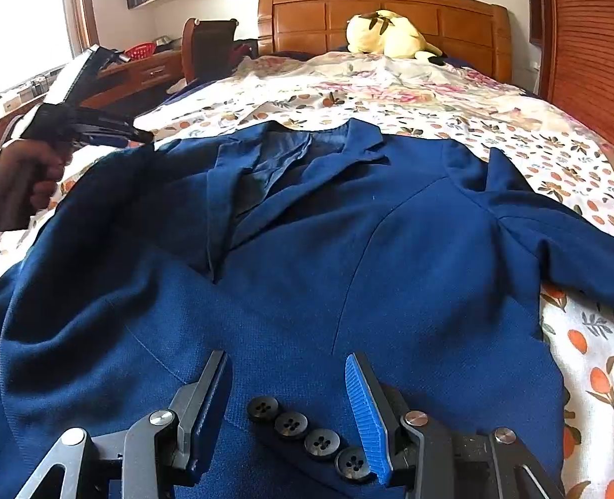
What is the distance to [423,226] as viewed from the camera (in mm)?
219

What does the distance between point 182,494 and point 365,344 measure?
0.11m

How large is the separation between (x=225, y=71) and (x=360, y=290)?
1480 mm

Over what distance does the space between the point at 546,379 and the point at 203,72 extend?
1.46 metres

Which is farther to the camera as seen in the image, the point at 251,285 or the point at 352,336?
the point at 251,285

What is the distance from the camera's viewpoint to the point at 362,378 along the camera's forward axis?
0.09m

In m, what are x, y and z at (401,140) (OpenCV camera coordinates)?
(0.126, -0.147, 0.380)

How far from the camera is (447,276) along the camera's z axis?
17.1cm

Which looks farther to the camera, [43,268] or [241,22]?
[241,22]

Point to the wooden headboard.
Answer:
[424, 13]

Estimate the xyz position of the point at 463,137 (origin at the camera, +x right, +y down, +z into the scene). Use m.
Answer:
(0.263, -0.194, 0.447)

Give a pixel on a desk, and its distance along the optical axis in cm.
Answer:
(131, 75), 120.3 cm

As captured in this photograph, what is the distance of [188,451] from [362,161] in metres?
0.32

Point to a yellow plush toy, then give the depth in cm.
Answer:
(386, 35), 119.7 cm

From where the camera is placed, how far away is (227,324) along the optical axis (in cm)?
15.7

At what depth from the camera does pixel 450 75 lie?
1.08m

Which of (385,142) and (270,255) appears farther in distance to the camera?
(385,142)

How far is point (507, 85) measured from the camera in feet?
3.57

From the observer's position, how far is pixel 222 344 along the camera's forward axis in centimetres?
14.5

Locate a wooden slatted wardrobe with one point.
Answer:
(601, 65)

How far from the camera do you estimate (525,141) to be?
0.45 metres

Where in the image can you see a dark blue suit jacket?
(291, 240)
